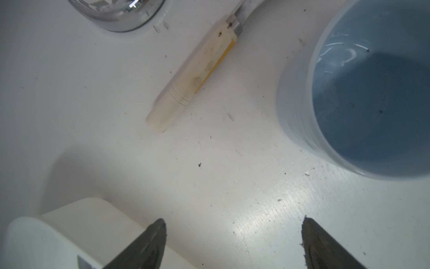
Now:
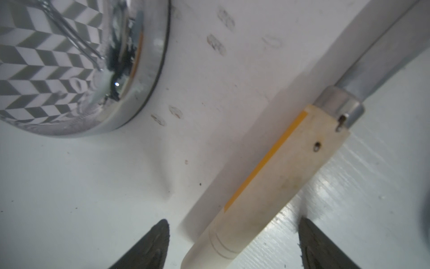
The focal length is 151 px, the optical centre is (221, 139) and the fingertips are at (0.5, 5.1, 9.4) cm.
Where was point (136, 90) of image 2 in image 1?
[147, 9]
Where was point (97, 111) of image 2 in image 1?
[119, 13]
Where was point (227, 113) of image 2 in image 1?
[191, 30]
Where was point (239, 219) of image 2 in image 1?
[184, 76]
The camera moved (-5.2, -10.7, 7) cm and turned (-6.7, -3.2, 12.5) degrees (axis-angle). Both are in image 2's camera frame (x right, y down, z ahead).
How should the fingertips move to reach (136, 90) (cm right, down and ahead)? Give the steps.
In image 1: (147, 9)
Lens distortion: small, but non-square pixels can throw off triangulation
Depth by eye ≈ 7.8 cm
Right of the camera = (x − centre x) × depth ÷ focal length = (136 − 221) × 7.8 ÷ 151 = -4.4 cm
Down from the camera = (y − centre y) × depth ÷ focal length = (90 − 139) × 7.8 ÷ 151 = -2.5 cm
Offset = (right, down, depth) − fingertips = (-4.4, -2.5, 7.8) − (0.5, 5.1, 9.4) = (-4.9, -7.6, -1.6) cm
Between the fingers? no
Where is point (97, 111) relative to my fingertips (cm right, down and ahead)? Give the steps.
In image 1: (119, 13)
Lens distortion: small, but non-square pixels can throw off triangulation
Depth by eye ≈ 7.9 cm
Right of the camera = (x − centre x) × depth ÷ focal length = (97 − 221) × 7.9 ÷ 151 = -6.5 cm
Down from the camera = (y − centre y) × depth ÷ focal length = (111 − 139) × 7.9 ÷ 151 = -1.5 cm
Offset = (right, down, depth) − fingertips = (-6.5, -1.5, 7.9) − (0.5, 5.1, 9.4) = (-7.0, -6.6, -1.5) cm
Between the fingers? no
